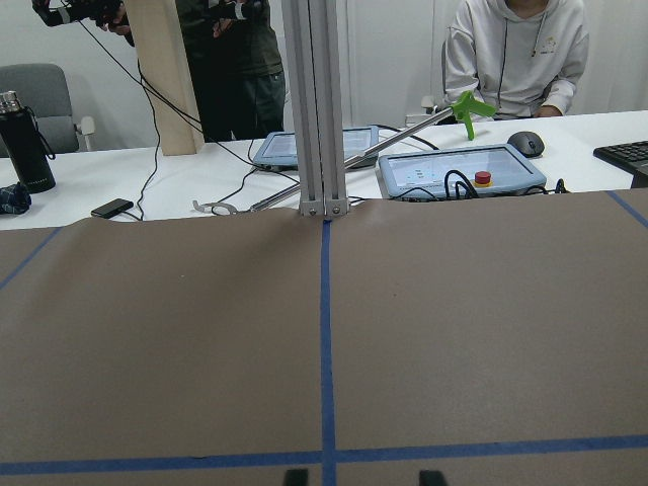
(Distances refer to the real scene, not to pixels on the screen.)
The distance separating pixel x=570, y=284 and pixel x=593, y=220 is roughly 15.8 centimeters.
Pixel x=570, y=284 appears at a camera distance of 49.0 centimeters.
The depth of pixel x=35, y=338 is 47.8 centimeters.
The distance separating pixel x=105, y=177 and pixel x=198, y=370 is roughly 89.4 centimeters.
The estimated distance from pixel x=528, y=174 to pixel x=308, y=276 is 57.9 centimeters.
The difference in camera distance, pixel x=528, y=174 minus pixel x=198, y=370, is 48.4 centimeters.
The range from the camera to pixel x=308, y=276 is 53.7 centimeters.
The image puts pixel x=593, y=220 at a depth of 60.0 centimeters.
